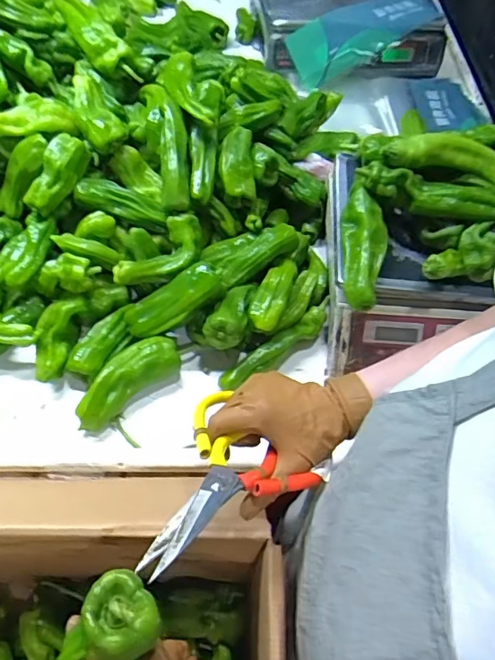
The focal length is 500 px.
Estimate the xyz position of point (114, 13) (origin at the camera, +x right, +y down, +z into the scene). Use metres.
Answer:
(-0.190, -0.452, 0.719)

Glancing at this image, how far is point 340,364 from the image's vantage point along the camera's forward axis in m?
0.623

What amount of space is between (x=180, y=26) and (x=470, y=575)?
1.072 metres

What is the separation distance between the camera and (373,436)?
0.330 m

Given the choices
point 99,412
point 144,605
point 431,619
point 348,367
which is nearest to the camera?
point 431,619

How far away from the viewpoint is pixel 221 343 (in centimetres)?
58.5

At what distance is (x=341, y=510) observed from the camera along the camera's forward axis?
0.328 metres

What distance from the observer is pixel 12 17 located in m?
0.641

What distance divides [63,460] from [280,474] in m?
0.273

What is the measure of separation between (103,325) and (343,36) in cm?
66.4

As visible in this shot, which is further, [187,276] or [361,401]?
[187,276]

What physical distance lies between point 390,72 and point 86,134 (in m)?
0.609

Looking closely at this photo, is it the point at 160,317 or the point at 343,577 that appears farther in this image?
the point at 160,317

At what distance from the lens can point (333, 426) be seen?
0.416 metres

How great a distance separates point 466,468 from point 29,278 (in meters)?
0.524

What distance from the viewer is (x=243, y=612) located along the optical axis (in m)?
0.599

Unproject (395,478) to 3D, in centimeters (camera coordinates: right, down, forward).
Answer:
(8.7, 8.7, 29.6)

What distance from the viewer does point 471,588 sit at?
23.7 centimetres

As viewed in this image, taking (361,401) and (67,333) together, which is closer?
(361,401)

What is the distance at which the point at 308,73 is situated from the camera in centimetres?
91.4

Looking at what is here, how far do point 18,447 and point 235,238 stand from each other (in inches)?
14.21

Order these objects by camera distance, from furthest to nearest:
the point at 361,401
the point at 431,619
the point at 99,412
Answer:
the point at 99,412, the point at 361,401, the point at 431,619

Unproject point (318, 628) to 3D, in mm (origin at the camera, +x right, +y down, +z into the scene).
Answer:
(45, 188, 317)
